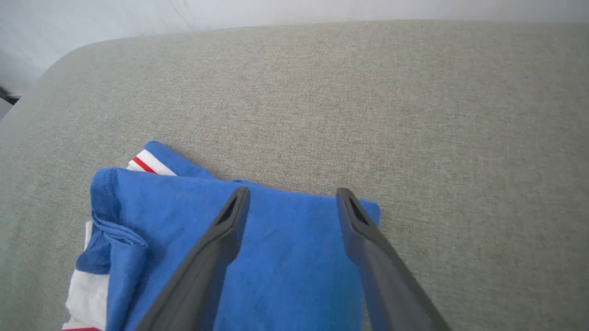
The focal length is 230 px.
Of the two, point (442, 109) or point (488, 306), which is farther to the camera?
point (442, 109)

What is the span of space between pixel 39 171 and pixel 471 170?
447 millimetres

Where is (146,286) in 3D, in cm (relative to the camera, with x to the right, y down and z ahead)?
(-10.3, 7.3, 15.6)

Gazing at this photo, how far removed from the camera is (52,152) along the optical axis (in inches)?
10.73

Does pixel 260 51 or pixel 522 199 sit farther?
pixel 260 51

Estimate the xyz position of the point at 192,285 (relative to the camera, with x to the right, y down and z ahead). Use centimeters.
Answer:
(-2.8, 2.8, 6.2)

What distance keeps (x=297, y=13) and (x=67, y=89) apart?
1.392ft

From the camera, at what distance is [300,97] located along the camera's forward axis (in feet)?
0.743

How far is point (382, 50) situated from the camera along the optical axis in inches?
9.61

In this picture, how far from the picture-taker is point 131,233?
0.165 m

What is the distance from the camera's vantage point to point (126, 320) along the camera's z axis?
0.487ft

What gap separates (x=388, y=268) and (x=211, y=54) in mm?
345

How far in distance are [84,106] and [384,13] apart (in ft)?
1.603

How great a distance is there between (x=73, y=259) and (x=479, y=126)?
366 millimetres

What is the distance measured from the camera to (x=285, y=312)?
0.135 m

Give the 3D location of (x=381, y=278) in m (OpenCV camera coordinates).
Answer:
(0.025, 0.028, 0.066)

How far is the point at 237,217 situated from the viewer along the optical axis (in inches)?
3.42

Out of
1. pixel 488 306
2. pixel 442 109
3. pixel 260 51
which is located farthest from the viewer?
pixel 260 51

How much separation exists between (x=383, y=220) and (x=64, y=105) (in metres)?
0.471

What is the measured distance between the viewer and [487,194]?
15.0cm

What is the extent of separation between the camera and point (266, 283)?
14.3 cm

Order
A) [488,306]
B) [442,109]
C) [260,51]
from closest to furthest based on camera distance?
[488,306]
[442,109]
[260,51]

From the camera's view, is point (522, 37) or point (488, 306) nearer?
point (488, 306)
